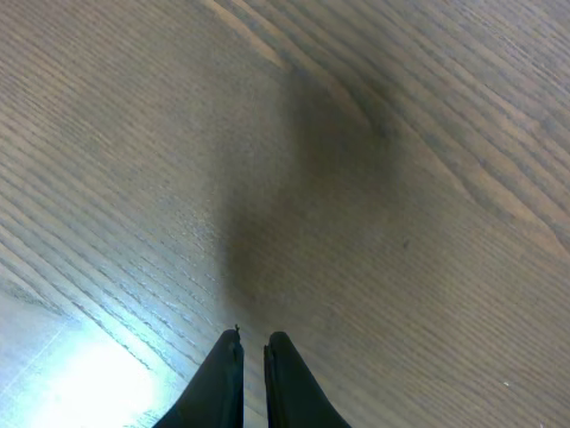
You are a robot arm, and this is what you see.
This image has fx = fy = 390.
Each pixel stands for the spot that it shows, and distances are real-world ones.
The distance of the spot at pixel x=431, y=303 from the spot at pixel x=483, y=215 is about 6.4 centimeters.
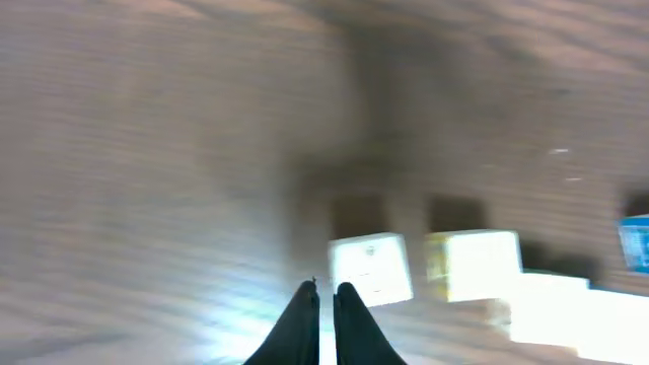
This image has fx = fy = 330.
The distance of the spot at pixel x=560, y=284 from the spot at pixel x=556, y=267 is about 3.6 centimeters.
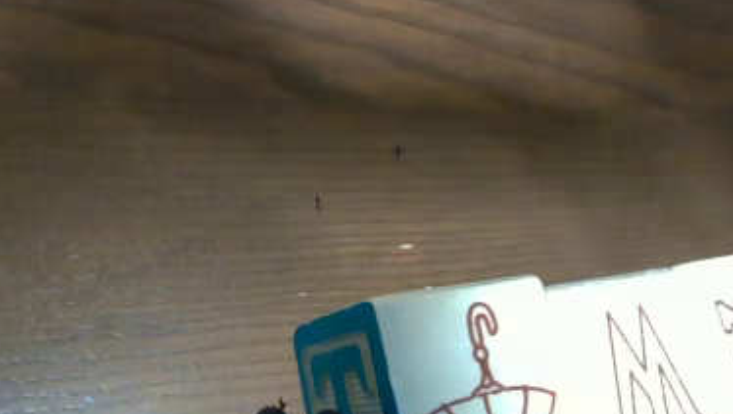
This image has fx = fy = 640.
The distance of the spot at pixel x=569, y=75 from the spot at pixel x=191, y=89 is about 16.7 centimeters.
